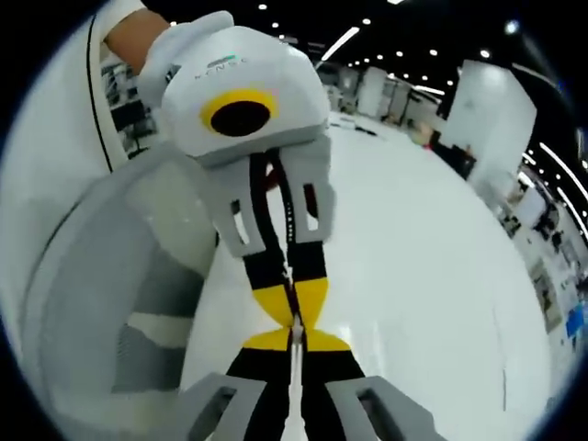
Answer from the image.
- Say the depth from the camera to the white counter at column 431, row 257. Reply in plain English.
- The distance from the camera to the white counter at column 431, row 257 is 0.333 metres.
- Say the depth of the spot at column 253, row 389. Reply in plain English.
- The distance from the camera to the spot at column 253, row 389 is 0.050 metres.
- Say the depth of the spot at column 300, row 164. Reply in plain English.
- The distance from the camera to the spot at column 300, row 164 is 0.109 metres.
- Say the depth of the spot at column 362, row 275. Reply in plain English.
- The distance from the camera to the spot at column 362, row 275 is 0.283 metres.
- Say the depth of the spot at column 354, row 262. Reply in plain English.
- The distance from the camera to the spot at column 354, row 262 is 0.298 metres.
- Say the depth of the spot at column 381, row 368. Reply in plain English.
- The distance from the camera to the spot at column 381, row 368 is 0.183 metres.
